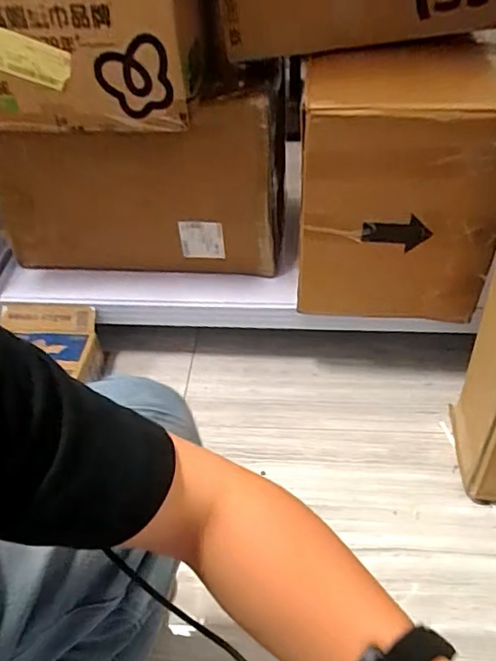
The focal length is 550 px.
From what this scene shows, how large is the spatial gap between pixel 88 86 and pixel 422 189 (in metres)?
0.480

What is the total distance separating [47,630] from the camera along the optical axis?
0.430 m

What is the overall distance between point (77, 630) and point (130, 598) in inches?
2.03

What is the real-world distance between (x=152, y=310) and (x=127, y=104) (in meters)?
0.356

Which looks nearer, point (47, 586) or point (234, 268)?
point (47, 586)

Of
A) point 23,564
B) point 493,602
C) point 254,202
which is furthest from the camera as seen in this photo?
point 254,202

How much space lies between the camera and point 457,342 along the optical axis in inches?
44.02

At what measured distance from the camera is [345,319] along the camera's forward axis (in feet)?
3.335

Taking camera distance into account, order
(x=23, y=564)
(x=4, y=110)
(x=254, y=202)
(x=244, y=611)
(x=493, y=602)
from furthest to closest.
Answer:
(x=254, y=202) → (x=4, y=110) → (x=493, y=602) → (x=23, y=564) → (x=244, y=611)

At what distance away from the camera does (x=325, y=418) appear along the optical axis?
1.004 m

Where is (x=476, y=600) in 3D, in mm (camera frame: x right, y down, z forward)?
(338, 398, 731)

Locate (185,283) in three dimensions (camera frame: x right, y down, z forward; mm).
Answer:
(-117, -75, 1112)

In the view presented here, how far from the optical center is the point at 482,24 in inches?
35.52

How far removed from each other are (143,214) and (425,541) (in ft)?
2.481

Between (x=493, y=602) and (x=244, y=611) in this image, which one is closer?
(x=244, y=611)

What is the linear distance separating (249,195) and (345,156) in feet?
0.732

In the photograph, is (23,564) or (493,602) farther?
(493,602)

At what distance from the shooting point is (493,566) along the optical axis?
76.6cm

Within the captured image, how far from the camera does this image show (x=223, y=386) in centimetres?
108.1

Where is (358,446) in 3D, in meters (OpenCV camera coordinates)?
(0.200, 0.213, 0.953)

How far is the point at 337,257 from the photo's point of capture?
93.8cm

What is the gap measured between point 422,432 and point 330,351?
0.862 feet

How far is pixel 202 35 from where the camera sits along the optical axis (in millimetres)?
862
